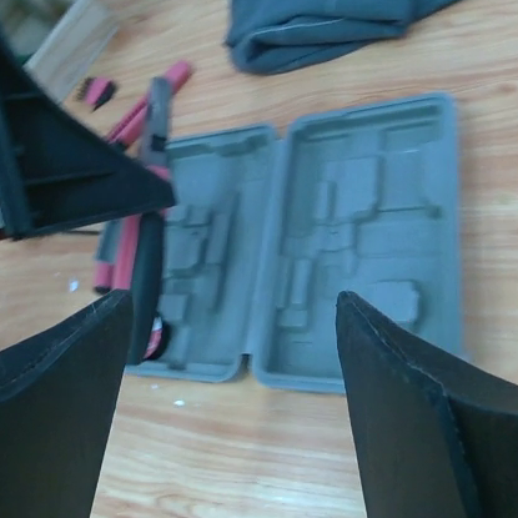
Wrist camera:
Do the jaws appear to the right of the grey moulded plastic case at pixel (336, 206)?
a) Yes
b) No
b
Is the grey cloth at pixel (308, 3) outside the sphere of radius 200 mm centered on the gripper fingertips?
a) No
b) Yes
b
After a forward step of 310 mm, would the gripper's fingertips sit beyond the grey moulded plastic case at pixel (336, 206)?
a) No
b) Yes
b
To head to the grey moulded plastic case at pixel (336, 206), should the grey cloth at pixel (308, 3) move down or up in the image?
a) down
b) up
a
